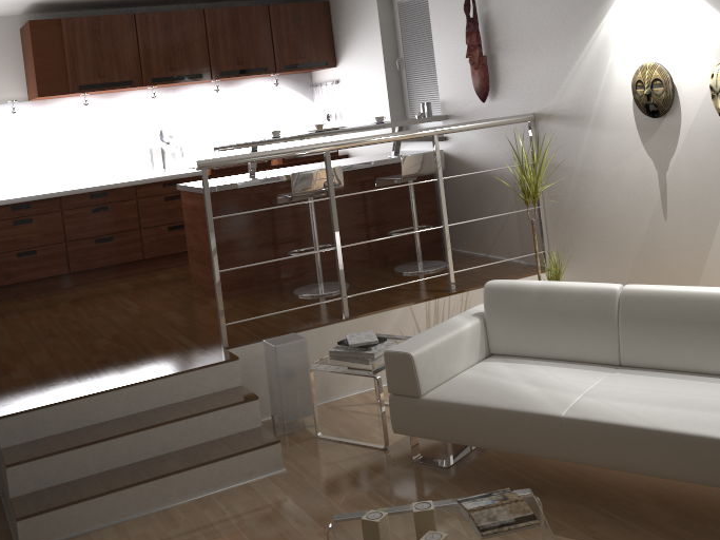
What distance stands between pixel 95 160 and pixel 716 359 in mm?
5825

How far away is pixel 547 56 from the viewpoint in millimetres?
5802

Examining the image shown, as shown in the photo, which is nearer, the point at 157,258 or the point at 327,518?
the point at 327,518

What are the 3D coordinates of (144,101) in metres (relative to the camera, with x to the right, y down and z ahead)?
(-2.00, -1.55, 8.46)

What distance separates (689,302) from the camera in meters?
4.11

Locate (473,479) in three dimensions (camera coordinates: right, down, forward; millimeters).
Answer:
(508, 913, 4337)

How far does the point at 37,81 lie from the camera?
7445 mm

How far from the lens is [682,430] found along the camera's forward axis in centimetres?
358

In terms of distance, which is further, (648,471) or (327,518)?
(327,518)

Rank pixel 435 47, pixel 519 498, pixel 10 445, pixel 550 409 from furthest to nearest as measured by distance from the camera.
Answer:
pixel 435 47 > pixel 10 445 > pixel 550 409 > pixel 519 498

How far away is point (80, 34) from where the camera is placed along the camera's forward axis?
7.52 metres

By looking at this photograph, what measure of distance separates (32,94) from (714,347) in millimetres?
5965

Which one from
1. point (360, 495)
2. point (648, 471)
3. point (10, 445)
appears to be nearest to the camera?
point (648, 471)

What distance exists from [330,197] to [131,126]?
3633mm

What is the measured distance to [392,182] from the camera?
684cm

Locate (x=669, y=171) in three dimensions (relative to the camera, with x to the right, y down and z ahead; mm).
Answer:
(1722, -542, 5091)

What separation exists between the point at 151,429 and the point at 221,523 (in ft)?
2.18

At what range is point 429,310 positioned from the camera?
586 cm

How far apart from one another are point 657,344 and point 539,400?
2.03 ft

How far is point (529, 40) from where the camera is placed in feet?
19.5

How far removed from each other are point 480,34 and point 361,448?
3.07 metres

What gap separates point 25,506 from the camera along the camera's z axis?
4.28 meters
